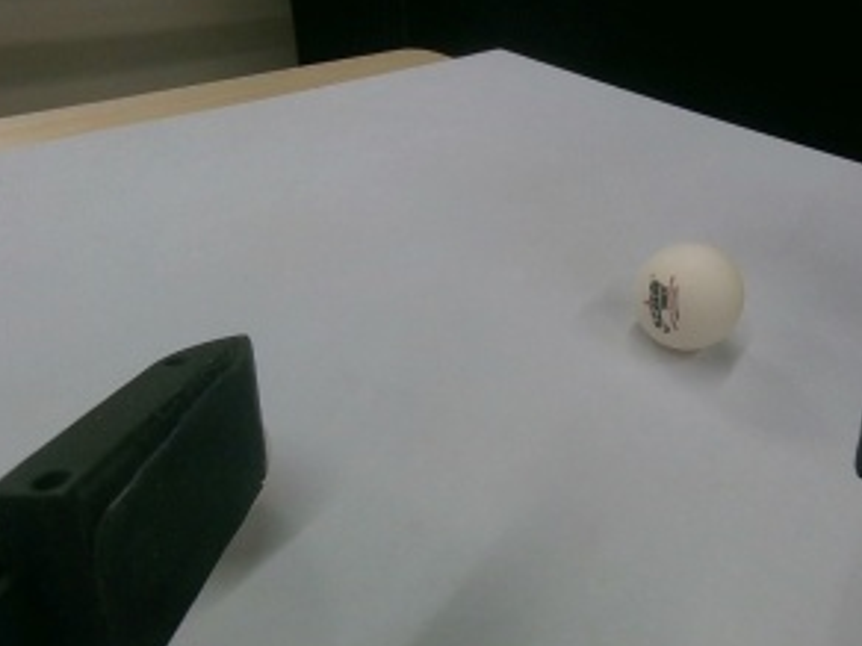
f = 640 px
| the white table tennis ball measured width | 3.6 cm |
